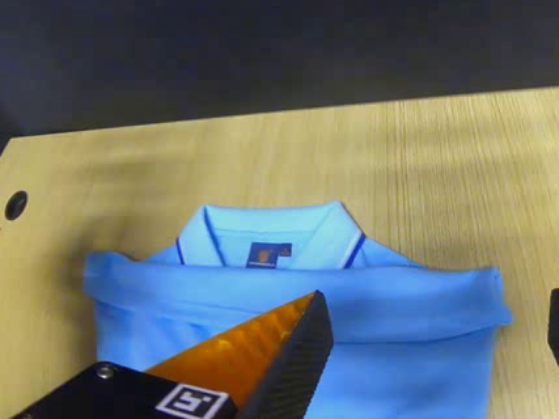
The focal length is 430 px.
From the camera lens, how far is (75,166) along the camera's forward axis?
53.8cm

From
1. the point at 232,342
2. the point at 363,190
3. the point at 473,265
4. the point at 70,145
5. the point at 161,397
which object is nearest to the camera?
the point at 161,397

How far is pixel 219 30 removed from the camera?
338 millimetres

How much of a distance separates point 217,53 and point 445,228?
27.1cm

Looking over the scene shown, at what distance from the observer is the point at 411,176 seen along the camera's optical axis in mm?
357

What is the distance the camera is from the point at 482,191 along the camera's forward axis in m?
0.32

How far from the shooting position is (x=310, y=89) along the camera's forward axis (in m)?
0.41

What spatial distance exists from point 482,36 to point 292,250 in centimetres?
26.4

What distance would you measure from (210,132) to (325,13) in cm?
22.7

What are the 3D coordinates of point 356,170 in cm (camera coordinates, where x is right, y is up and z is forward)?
(7.1, 4.0, 38.2)

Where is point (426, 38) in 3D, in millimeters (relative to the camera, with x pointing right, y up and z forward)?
(119, 164, 312)

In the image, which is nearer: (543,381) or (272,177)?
(543,381)

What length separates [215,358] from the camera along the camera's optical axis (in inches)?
4.71

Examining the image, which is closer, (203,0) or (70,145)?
(203,0)

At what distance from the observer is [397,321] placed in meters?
0.28

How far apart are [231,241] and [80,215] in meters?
0.23

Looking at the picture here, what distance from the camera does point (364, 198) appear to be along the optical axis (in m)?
0.36

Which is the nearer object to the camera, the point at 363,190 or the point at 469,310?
the point at 469,310

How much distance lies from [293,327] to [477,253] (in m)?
0.21

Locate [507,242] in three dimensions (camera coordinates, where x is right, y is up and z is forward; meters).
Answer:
(0.171, -0.035, 0.289)

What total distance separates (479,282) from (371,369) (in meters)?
0.10

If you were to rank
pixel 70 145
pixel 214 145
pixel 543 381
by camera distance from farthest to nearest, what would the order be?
1. pixel 70 145
2. pixel 214 145
3. pixel 543 381

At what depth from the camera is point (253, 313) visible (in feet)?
1.07
